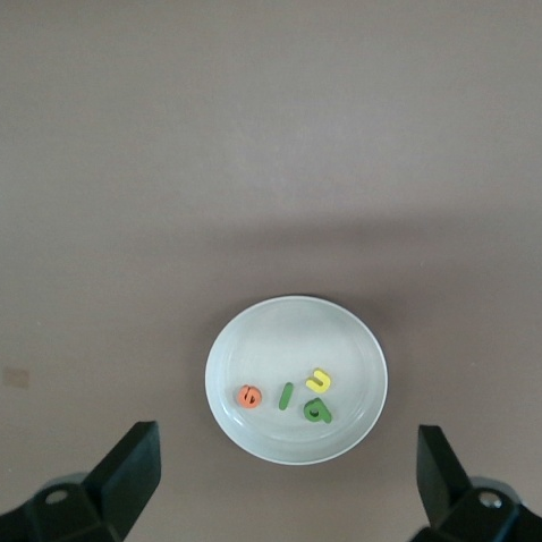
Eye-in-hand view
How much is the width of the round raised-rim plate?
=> Approx. 199 mm
